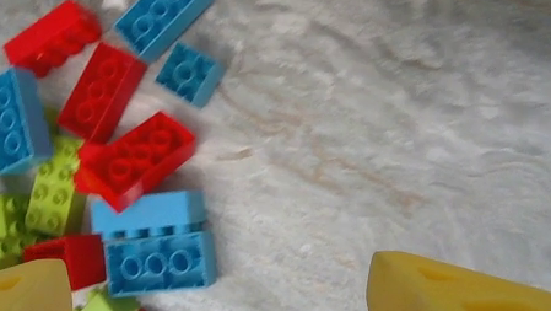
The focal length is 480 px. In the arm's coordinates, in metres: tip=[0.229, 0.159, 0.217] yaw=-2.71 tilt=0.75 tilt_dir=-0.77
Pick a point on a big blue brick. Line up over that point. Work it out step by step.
Big blue brick: pixel (156, 244)
Where the gripper would land: (326, 238)
Gap right in the image ≈ -0.101 m
Gap up in the image ≈ -0.002 m
Image right, in the arm's axes = (cos(yaw), sin(yaw)) = (cos(-2.71), sin(-2.71)) = (-0.908, -0.418)
Image up, in the arm's axes = (-sin(yaw), cos(yaw)) = (0.418, -0.908)
Move = gap right × image right + gap up × image up = -0.101 × (-0.908, -0.418) + (-0.002) × (0.418, -0.908) = (0.091, 0.044) m
Goal = tip + move = (0.229, 0.159) + (0.091, 0.044) = (0.320, 0.203) m
Distance to move = √(0.091² + 0.044²) = 0.101 m
Lined up before the move (within 0.02 m)? 0.101 ≥ 0.02, so no
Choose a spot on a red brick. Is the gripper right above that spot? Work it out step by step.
Red brick: pixel (135, 160)
Where the gripper would land: (326, 238)
Gap right in the image ≈ -0.104 m
Gap up in the image ≈ 0.047 m
Image right, in the arm's axes = (cos(yaw), sin(yaw)) = (cos(-2.71), sin(-2.71)) = (-0.908, -0.418)
Image up, in the arm's axes = (-sin(yaw), cos(yaw)) = (0.418, -0.908)
Move = gap right × image right + gap up × image up = -0.104 × (-0.908, -0.418) + 0.047 × (0.418, -0.908) = (0.114, 0.001) m
Goal = tip + move = (0.229, 0.159) + (0.114, 0.001) = (0.343, 0.160) m
Distance to move = √(0.114² + 0.001²) = 0.114 m
Lined up (within 0.02 m)? 0.114 ≥ 0.02, so no
